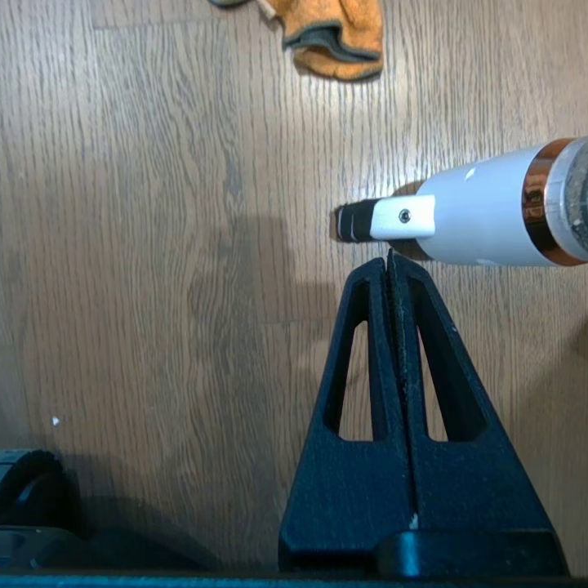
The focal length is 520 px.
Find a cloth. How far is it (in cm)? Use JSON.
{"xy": [333, 27], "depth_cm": 45.4}
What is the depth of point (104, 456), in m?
0.54
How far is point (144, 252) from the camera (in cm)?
51.4
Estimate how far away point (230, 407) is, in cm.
53.1
